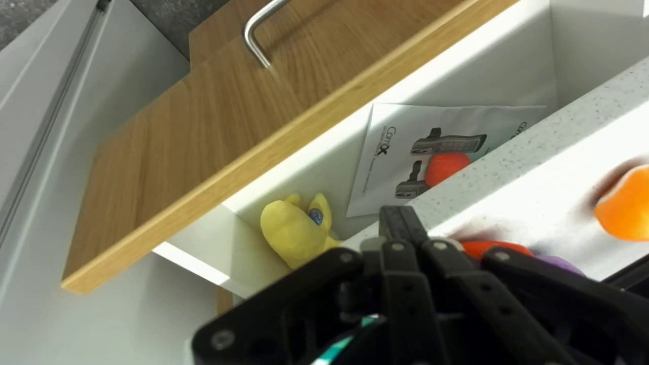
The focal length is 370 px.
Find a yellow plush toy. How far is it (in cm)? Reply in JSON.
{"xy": [296, 229], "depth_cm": 36.0}
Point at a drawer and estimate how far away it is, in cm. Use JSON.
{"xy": [503, 64], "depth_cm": 36.4}
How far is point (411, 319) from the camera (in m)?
0.085
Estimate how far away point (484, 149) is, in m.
0.417
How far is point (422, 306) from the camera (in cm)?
9.1
